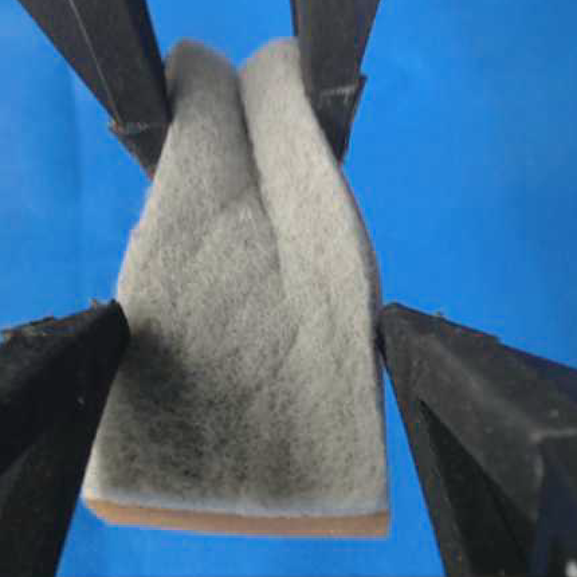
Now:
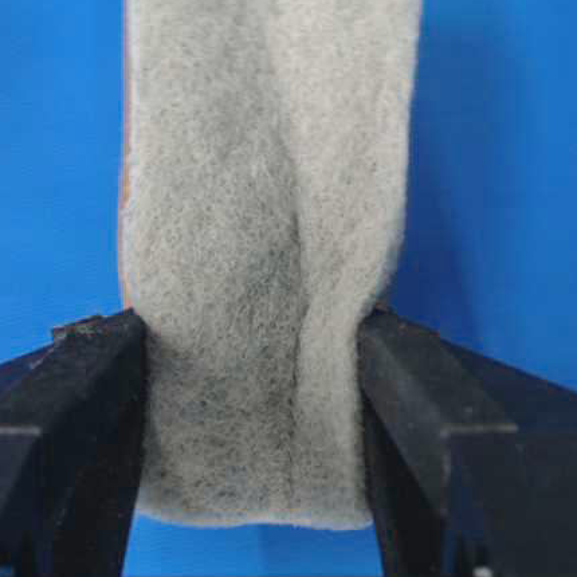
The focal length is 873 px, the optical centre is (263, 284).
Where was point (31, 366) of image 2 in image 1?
on the gripper
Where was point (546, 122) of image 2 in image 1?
out of view
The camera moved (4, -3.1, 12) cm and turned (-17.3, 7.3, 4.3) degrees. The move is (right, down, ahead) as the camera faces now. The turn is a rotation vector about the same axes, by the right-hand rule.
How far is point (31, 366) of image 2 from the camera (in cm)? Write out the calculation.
In image 1: it moves with the camera, so can't triangulate
Estimated depth ≈ 10.8 cm
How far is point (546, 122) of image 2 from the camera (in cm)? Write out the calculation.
In image 1: out of view, so can't triangulate
Estimated depth ≈ 19.4 cm
